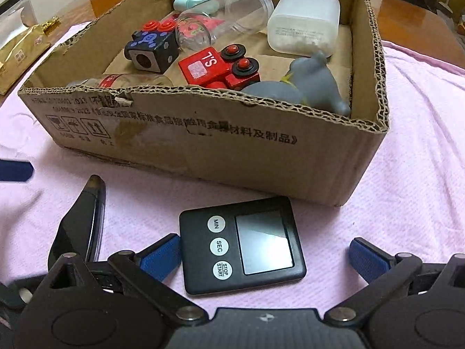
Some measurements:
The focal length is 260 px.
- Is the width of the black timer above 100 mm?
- no
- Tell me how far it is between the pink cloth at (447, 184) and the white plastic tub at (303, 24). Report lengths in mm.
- roughly 178 mm
